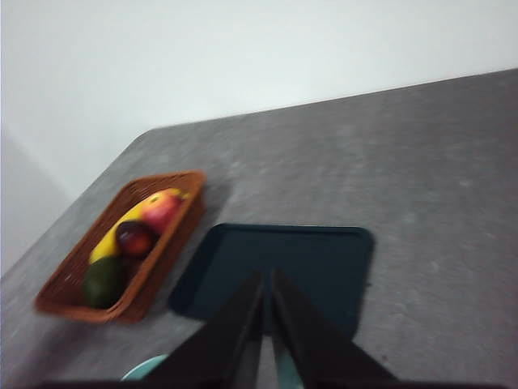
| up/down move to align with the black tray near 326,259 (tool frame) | 179 mm down. |
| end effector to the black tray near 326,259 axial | 304 mm. |
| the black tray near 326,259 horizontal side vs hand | Right. |
